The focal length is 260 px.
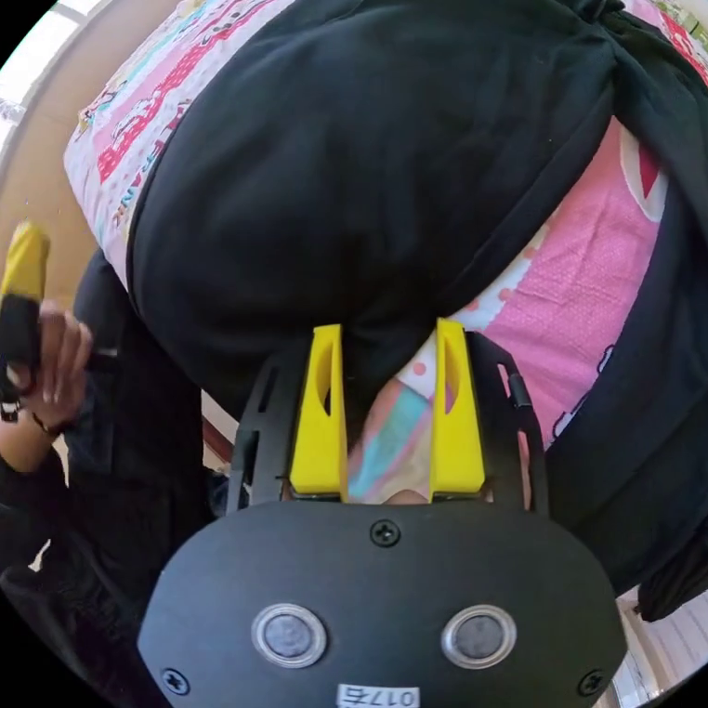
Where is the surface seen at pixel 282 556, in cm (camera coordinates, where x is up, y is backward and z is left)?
(-4.1, -4.4, 1.6)

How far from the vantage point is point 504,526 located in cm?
4.3

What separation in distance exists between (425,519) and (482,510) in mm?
13

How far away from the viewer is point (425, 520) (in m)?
0.047

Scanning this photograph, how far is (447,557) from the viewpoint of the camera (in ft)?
0.133

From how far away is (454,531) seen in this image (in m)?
0.044

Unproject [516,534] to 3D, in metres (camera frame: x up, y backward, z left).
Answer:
(-0.039, -0.041, -0.033)

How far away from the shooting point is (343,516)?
0.050m

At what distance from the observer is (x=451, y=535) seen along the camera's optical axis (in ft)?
0.143

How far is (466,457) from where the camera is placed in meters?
0.065

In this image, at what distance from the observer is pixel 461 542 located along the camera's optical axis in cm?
4.2

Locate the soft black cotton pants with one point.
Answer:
[385,137]
